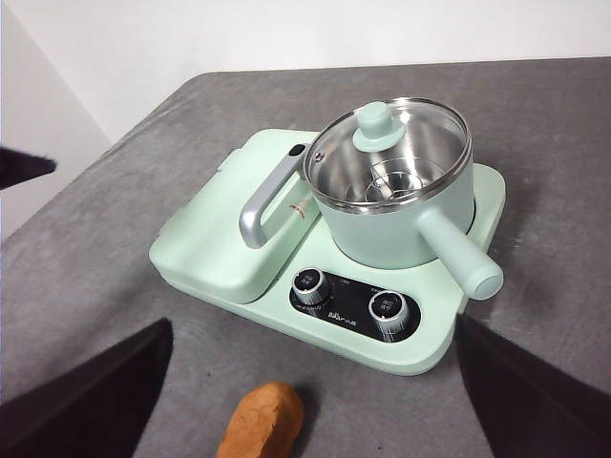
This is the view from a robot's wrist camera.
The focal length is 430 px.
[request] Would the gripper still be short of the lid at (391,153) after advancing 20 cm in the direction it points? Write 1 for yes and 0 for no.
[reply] 1
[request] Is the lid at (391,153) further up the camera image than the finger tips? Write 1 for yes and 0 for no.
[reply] 1
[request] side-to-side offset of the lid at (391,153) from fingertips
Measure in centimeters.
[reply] 7.5 cm right
